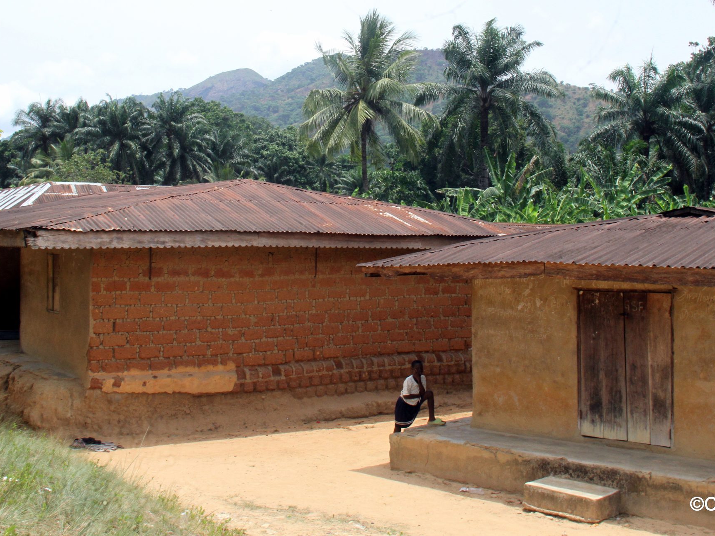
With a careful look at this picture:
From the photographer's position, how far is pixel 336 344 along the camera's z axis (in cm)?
1038

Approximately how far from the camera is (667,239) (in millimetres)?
6595

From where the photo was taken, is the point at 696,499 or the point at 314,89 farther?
the point at 314,89

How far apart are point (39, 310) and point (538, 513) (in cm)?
776

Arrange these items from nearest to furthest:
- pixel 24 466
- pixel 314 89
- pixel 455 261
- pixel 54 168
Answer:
pixel 24 466 → pixel 455 261 → pixel 314 89 → pixel 54 168

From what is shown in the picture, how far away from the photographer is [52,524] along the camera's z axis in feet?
14.1

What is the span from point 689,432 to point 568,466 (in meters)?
1.07

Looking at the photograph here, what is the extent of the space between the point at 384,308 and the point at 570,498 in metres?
5.01

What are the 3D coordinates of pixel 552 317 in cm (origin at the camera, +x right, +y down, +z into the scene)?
(189, 48, 736)

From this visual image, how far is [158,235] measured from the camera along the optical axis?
8.33 metres

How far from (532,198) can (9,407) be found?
59.5 feet

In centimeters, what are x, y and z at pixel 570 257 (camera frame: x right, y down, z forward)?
(182, -9, 651)

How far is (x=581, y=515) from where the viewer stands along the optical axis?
234 inches

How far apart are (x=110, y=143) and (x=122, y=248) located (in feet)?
126

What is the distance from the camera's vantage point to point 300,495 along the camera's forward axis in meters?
6.96

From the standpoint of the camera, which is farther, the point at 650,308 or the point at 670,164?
the point at 670,164

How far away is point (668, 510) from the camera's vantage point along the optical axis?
5901 mm

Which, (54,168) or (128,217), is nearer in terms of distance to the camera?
(128,217)

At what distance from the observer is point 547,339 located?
7.39m

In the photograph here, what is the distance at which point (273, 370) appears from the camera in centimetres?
981

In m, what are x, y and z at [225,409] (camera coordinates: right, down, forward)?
(-1.63, 1.75, 9.50)

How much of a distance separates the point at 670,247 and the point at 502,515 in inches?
103

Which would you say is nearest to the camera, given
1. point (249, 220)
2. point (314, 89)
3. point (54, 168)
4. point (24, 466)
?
point (24, 466)
